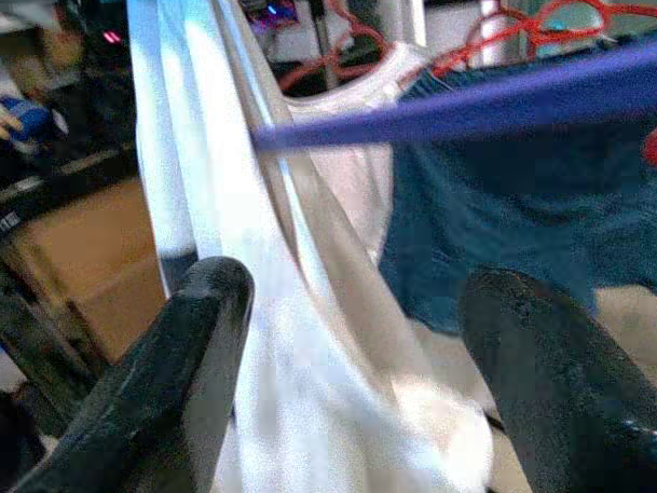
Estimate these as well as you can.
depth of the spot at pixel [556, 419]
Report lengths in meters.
The spot at pixel [556, 419] sits about 0.066m away.
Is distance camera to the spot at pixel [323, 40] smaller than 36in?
Yes
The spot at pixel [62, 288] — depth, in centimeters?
Close to 101.4cm.
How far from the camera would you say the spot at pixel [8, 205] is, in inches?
About 36.3in.
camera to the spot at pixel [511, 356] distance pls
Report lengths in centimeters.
Looks like 8.1cm.
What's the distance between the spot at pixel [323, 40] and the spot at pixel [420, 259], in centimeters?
roughly 37.6cm
